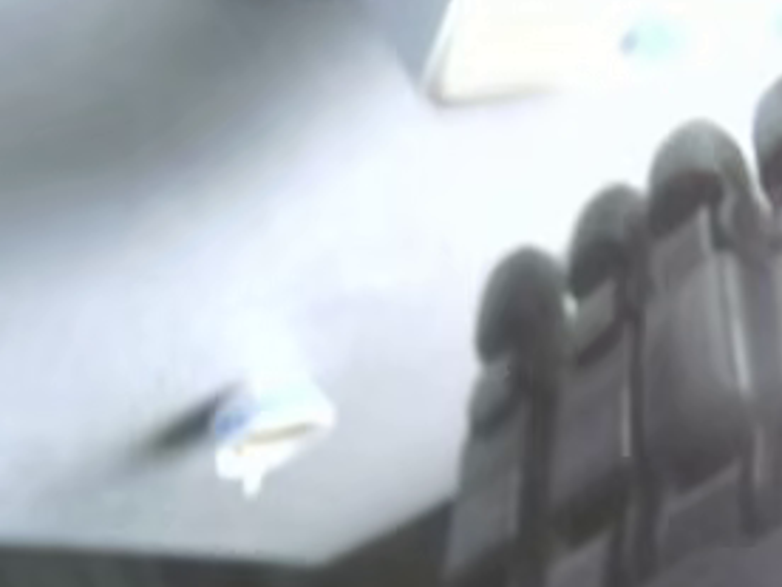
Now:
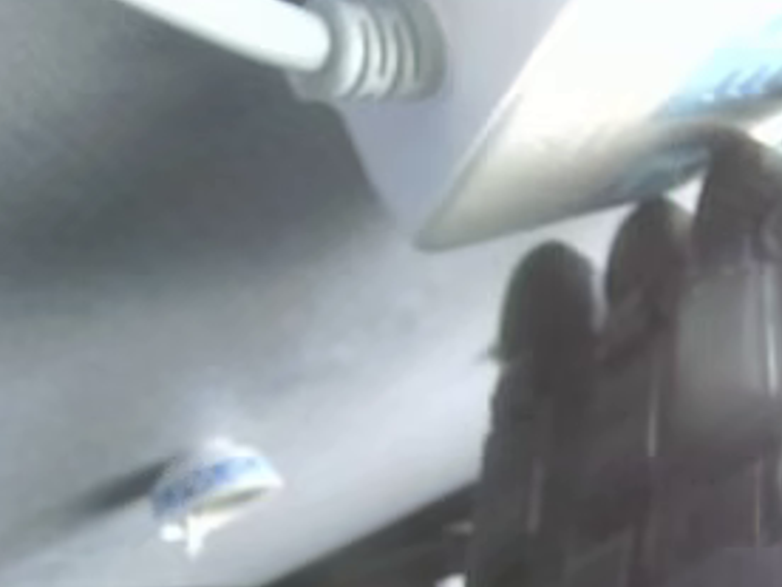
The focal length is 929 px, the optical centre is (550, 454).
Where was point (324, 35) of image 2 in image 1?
out of view
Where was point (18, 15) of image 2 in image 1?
out of view
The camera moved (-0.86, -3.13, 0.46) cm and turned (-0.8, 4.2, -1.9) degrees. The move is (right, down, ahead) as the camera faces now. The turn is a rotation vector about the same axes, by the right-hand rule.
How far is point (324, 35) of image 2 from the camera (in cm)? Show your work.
Same point in image 1: out of view, so can't triangulate
Depth ≈ 12.0 cm
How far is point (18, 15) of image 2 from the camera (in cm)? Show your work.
Same point in image 1: out of view, so can't triangulate
Depth ≈ 11.6 cm
